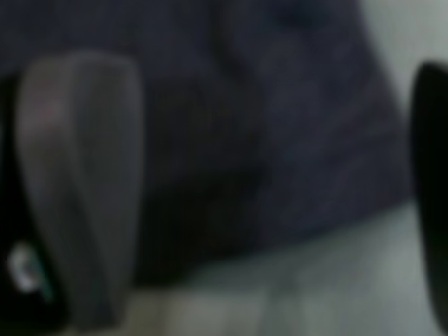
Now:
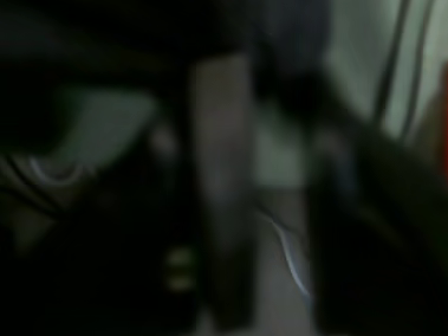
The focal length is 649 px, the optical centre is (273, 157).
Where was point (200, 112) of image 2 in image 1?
moved
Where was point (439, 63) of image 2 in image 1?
out of view
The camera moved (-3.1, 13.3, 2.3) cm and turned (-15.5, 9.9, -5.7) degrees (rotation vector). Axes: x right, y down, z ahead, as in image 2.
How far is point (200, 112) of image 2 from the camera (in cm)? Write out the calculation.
Same point in image 1: it moved, so can't triangulate
Depth by eye ≈ 10.0 cm
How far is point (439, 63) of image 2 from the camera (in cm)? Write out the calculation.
Same point in image 1: out of view, so can't triangulate
Depth by eye ≈ 18.1 cm
